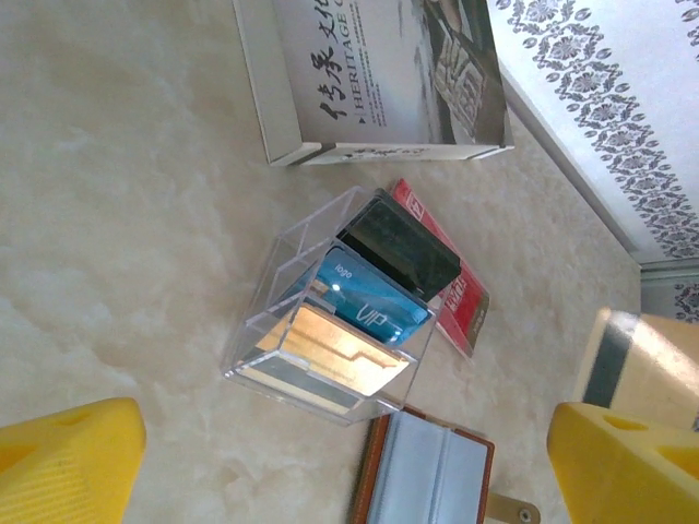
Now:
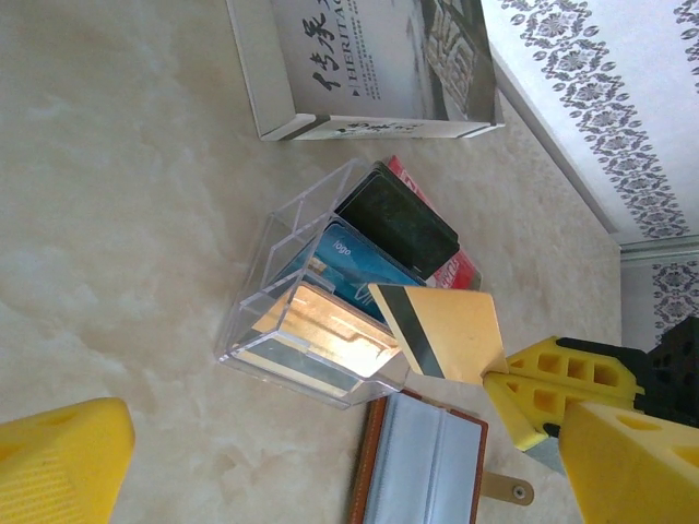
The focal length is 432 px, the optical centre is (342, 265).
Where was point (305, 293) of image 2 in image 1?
[306, 314]
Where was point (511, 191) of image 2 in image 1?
[523, 211]
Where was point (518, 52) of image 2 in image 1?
[531, 74]
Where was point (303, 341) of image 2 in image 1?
[304, 360]
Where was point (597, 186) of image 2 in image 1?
[615, 204]
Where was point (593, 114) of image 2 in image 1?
[608, 133]
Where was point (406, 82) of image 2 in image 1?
[413, 108]
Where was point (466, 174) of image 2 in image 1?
[476, 194]
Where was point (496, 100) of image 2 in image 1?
[505, 124]
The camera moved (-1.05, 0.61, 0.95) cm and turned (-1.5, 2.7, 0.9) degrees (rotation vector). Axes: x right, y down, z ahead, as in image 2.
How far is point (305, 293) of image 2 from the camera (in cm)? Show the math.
Same point in image 1: (306, 314)
Lens distortion: small
Corrected for the turn = (306, 314) rotated by (1.5, -2.7, -0.9) degrees = (286, 304)
Parallax in x = 286 - 305 = -19 px
Pixels from centre = 286 - 342 = -56 px
Depth = (focal length · move right - pixels from centre · move ahead) / parallax = (432 · (-1.05) - (-56) · 0.95) / (-19) = (-453.6 - (-53.2)) / (-19) = -400.4 / (-19) = 21.1 cm
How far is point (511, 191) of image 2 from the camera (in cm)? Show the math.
Same point in image 1: (523, 211)
Lens distortion: small
Corrected for the turn = (523, 211) rotated by (1.5, -2.7, -0.9) degrees = (499, 198)
Parallax in x = 499 - 511 = -12 px
Pixels from centre = 499 - 342 = 157 px
Depth = (focal length · move right - pixels from centre · move ahead) / parallax = (432 · (-1.05) - 157 · 0.95) / (-12) = (-453.6 - 149.15) / (-12) = -602.75 / (-12) = 50.2 cm
